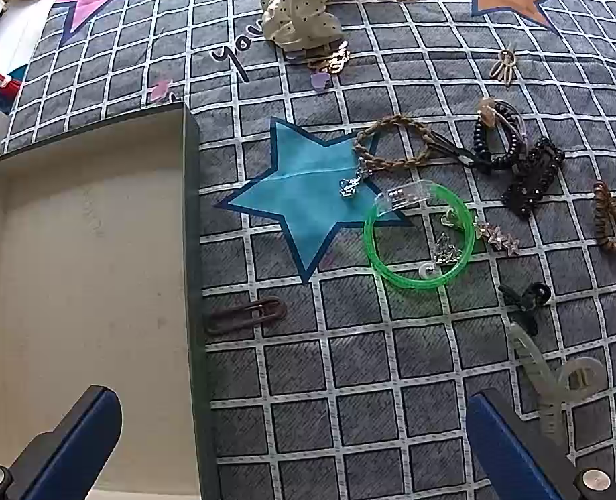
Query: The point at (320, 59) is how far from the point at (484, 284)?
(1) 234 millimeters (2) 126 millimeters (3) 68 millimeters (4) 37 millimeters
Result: 1
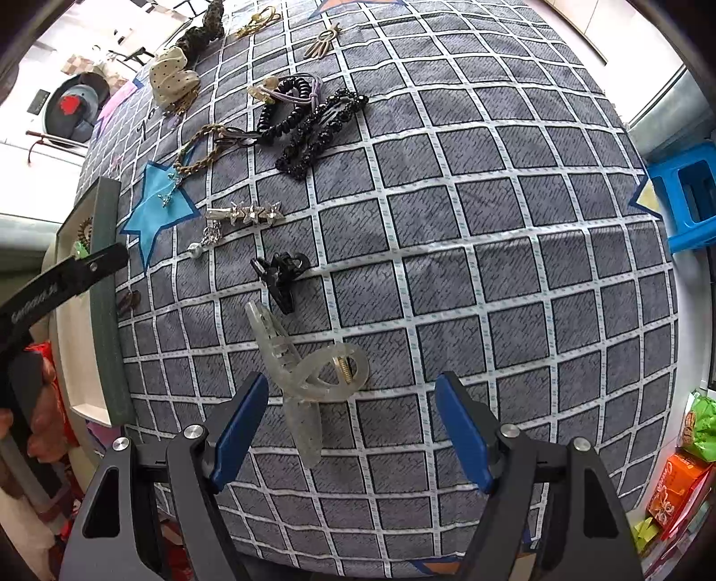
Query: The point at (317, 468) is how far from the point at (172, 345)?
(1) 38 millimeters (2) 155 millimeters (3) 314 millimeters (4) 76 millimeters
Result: 2
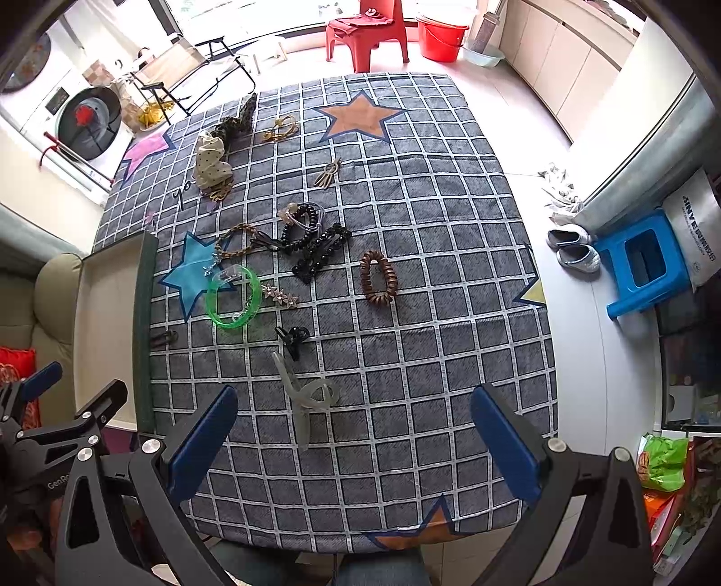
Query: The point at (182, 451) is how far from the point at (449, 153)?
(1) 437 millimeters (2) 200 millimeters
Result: 1
